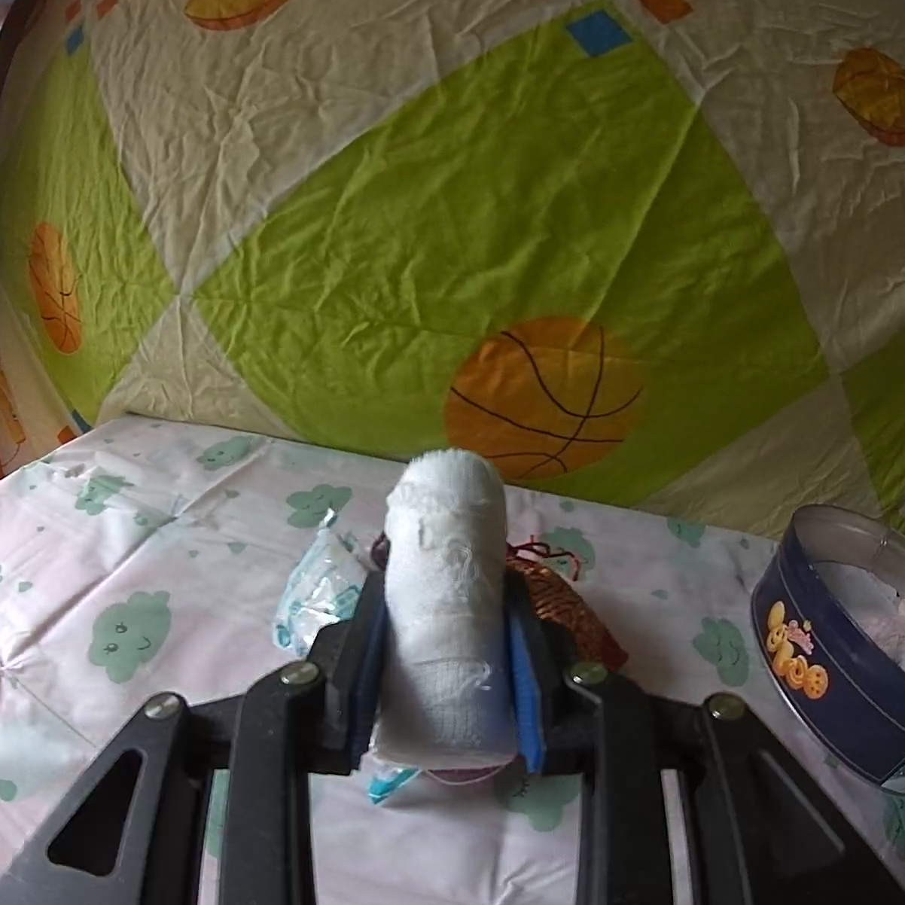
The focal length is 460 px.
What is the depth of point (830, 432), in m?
0.318
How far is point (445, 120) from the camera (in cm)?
25.0
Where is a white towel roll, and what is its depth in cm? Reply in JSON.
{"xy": [447, 699], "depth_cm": 8.5}
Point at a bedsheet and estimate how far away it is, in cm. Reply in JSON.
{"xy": [120, 569], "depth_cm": 23.1}
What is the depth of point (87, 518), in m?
0.265
